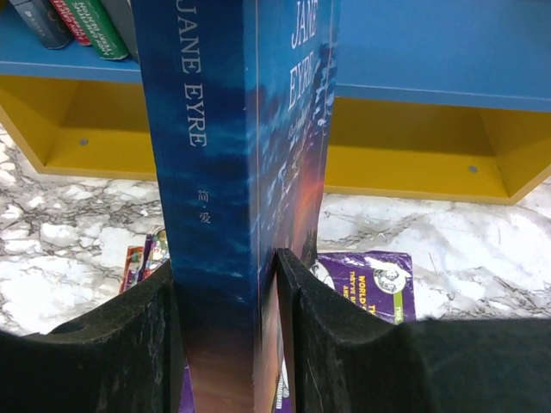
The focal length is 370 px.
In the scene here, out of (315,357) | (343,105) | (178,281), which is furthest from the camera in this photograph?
(343,105)

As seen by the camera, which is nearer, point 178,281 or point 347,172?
point 178,281

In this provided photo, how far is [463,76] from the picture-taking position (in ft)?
0.973

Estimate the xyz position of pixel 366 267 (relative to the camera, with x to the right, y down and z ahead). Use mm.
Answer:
(66, 44, 276)

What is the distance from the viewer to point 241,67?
0.075 metres

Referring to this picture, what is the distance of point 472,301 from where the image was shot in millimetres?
354

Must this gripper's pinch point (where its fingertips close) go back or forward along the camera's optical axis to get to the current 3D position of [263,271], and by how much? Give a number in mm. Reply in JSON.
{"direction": "back", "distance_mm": 32}

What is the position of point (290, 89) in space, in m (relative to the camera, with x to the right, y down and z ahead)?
(0.004, -0.036, 0.117)

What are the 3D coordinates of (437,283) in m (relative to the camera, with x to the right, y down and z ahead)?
(0.152, 0.073, 0.360)

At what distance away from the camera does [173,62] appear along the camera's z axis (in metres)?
0.076

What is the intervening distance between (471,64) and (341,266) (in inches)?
7.56

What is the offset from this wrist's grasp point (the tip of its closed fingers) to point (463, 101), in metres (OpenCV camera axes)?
(0.159, -0.099, 0.143)

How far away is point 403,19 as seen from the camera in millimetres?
329

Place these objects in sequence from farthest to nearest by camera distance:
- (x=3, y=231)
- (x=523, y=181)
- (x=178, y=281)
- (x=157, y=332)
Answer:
(x=523, y=181)
(x=3, y=231)
(x=178, y=281)
(x=157, y=332)

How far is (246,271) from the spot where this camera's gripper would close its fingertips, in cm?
4.5

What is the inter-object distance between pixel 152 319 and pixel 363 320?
0.153ft

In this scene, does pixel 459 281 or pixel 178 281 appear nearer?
pixel 178 281

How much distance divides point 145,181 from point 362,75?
23.7cm

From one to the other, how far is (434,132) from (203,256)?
411mm

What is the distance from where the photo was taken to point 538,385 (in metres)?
0.032

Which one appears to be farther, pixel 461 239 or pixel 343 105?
pixel 343 105

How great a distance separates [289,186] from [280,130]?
32 millimetres

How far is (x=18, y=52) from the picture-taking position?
26.7cm

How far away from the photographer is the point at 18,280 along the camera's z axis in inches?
12.60

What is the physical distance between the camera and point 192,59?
0.075 meters

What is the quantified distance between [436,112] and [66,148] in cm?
42.9

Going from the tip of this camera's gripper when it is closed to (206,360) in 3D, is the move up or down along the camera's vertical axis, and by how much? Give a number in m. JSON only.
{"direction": "down", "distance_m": 0.034}
